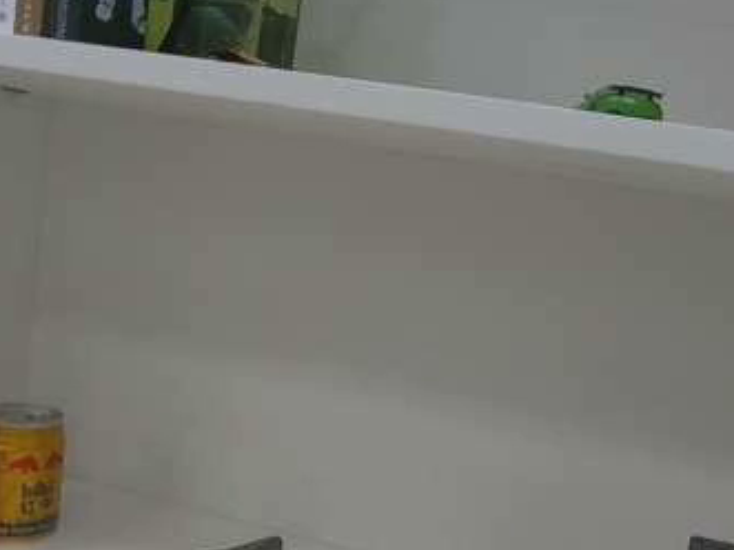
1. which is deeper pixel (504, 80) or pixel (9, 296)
Pixel (9, 296).
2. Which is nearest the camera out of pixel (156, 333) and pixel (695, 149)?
Pixel (695, 149).
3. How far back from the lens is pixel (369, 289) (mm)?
695 mm.
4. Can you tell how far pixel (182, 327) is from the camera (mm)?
751 mm.
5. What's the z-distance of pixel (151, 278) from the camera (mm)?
759 mm.
